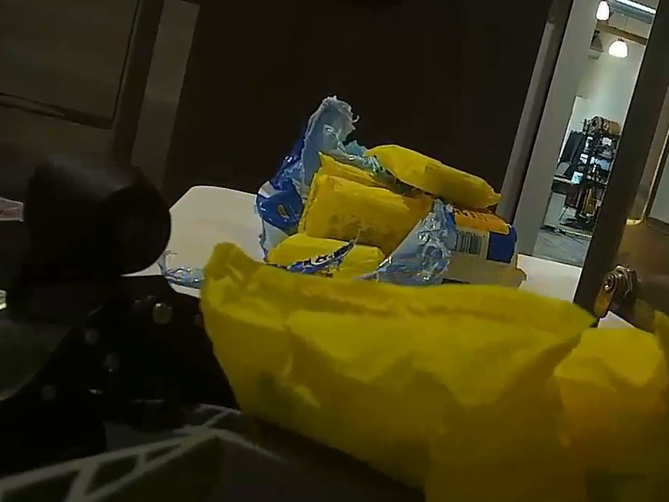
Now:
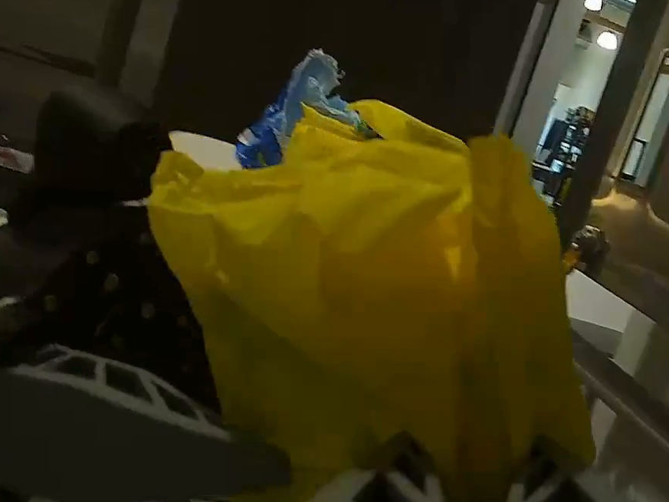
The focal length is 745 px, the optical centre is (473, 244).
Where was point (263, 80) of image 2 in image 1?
[280, 130]
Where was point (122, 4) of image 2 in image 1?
[134, 56]
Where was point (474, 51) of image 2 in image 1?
[486, 76]
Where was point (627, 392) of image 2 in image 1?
hidden
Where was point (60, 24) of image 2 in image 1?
[74, 79]
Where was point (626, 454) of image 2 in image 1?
out of view
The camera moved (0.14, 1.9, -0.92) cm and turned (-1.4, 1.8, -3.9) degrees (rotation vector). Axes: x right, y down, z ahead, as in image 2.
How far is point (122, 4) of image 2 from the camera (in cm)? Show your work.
In image 1: (134, 56)
Lens distortion: too large to triangulate
Depth ≈ 157.2 cm
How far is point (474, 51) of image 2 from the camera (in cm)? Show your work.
In image 1: (486, 76)
Lens distortion: small
With the camera's turn undone = (486, 76) rotated by (1.4, -1.8, 3.9) degrees = (475, 57)
Shift in y = 57 - 51 = 6 px, too small to triangulate
Depth ≈ 178.8 cm
